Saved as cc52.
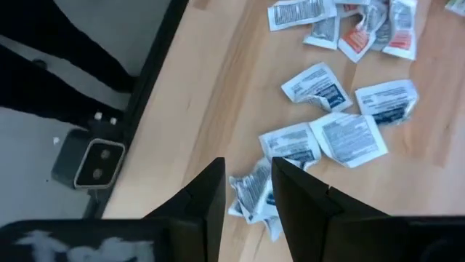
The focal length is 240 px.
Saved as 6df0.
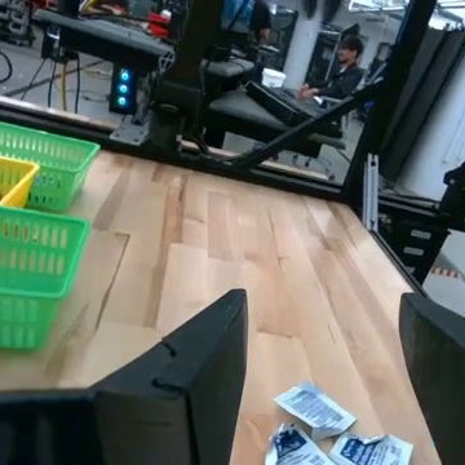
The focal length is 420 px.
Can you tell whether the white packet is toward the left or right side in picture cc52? Right.
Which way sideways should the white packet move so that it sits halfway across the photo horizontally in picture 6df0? Left.
